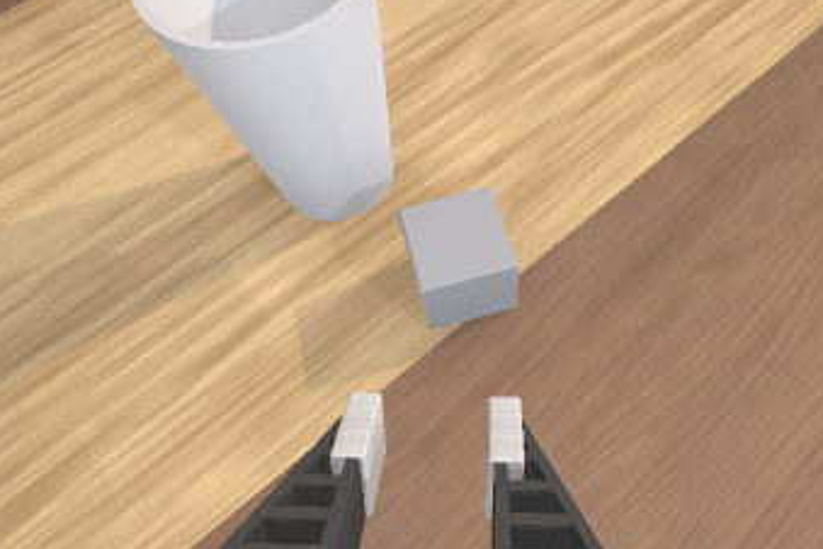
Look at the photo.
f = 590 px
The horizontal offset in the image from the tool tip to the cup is 5.0 cm left.
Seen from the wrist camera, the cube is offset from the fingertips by 0.2 cm right.
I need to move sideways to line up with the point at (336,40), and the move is 3.5 cm left.
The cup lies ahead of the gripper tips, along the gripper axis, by 8.8 cm.
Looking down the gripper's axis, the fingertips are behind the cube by 8.9 cm.
